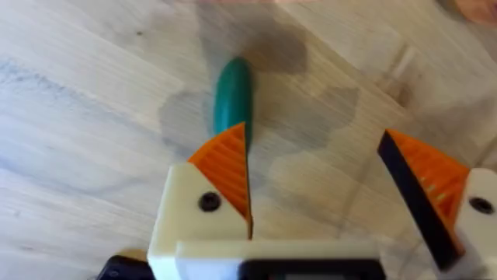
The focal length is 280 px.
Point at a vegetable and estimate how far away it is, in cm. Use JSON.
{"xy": [232, 92], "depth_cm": 22.2}
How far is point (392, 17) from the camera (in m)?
0.26
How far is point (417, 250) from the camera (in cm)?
37.8
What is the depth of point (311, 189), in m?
0.30
